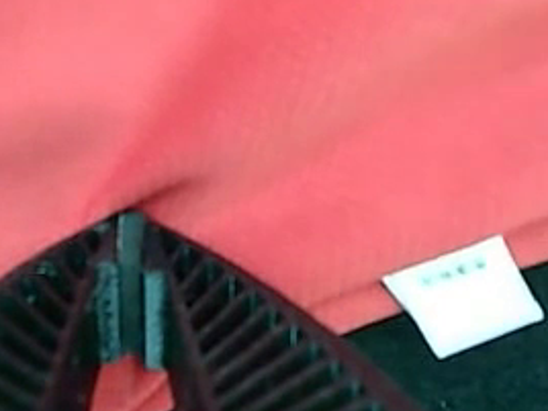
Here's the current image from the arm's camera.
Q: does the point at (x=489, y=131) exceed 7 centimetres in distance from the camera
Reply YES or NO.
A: YES
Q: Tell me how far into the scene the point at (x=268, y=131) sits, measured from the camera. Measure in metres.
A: 0.130 metres
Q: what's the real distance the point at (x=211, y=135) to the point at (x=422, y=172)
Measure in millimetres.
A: 32 millimetres
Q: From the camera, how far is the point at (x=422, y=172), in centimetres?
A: 13.7 centimetres
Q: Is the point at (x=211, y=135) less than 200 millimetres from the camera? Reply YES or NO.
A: YES
